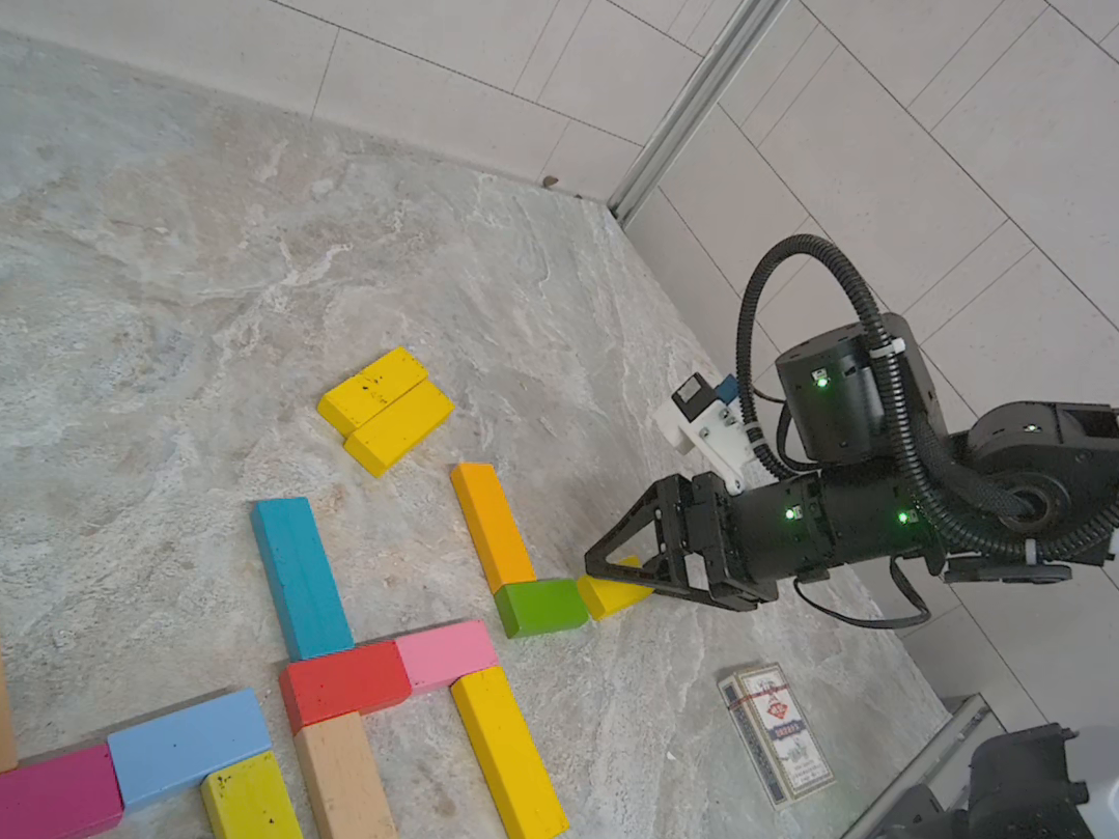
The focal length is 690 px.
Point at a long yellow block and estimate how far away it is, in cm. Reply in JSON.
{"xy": [484, 505], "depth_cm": 47.2}
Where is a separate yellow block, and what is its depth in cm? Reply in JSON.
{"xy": [394, 431], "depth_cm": 46.1}
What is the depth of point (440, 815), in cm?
35.4
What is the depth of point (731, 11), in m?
0.82
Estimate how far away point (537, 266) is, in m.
0.73
